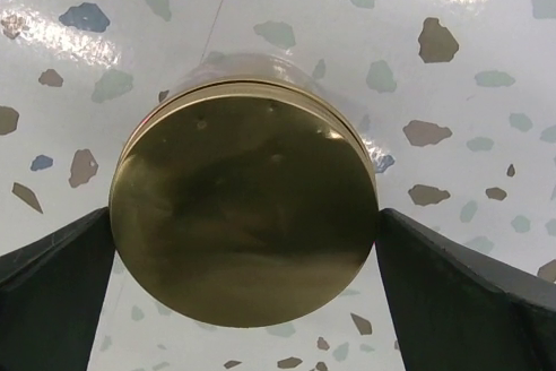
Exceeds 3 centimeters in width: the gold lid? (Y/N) Y
